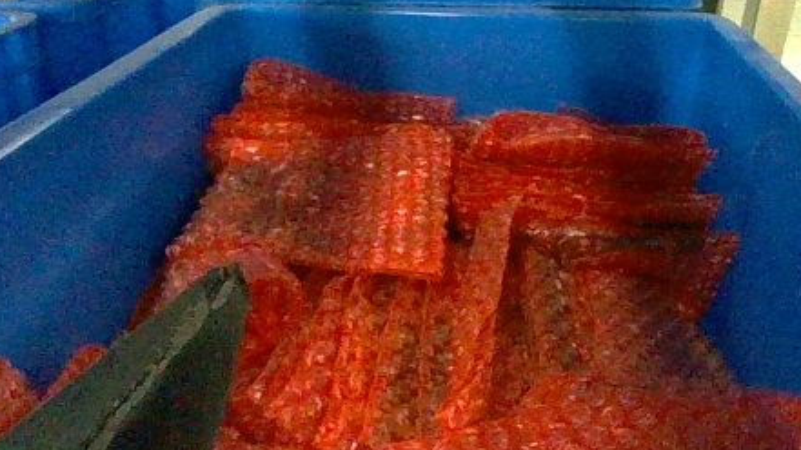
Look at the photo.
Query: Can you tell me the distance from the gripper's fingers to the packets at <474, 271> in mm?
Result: 244 mm
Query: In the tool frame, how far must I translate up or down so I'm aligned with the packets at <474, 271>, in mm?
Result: down: 160 mm
